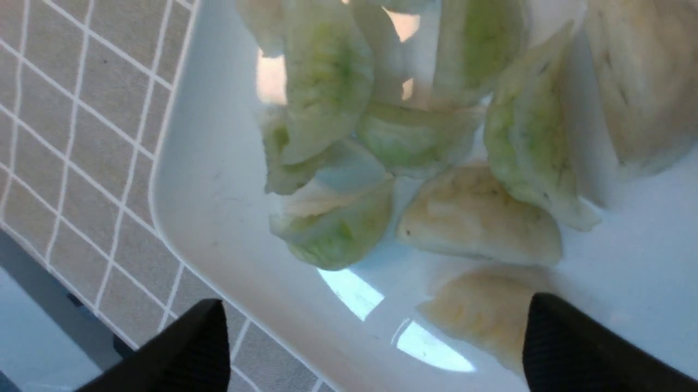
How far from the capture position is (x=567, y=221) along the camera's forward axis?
6.08 inches

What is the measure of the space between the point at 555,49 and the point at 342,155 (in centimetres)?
7.9

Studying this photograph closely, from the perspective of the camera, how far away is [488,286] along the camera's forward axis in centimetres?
18.0

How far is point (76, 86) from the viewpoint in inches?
10.21

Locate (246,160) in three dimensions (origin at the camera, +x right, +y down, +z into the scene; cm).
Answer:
(-4.9, -1.9, 21.7)

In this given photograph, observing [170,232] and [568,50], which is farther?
[170,232]

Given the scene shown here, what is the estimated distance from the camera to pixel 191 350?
96 millimetres

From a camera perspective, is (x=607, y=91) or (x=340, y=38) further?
(x=340, y=38)

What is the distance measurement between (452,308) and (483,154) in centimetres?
6.0

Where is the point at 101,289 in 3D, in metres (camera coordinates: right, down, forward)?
(-0.155, 0.051, 0.298)

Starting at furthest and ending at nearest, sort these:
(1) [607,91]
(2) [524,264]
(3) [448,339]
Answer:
(3) [448,339] → (2) [524,264] → (1) [607,91]

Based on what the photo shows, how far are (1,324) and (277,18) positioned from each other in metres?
0.463

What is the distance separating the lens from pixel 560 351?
0.328 feet

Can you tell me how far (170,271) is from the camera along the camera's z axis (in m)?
0.265

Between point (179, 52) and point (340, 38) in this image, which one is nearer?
point (340, 38)

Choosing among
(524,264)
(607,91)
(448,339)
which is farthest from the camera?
(448,339)

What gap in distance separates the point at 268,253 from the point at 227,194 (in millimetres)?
33

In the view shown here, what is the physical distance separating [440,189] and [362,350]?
8.7 cm

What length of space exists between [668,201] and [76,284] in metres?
0.315

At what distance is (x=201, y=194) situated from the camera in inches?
9.00

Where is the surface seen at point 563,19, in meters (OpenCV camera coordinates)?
(0.061, -0.055, 0.148)

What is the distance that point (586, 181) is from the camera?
0.511ft

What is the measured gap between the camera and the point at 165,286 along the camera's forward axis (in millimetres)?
270
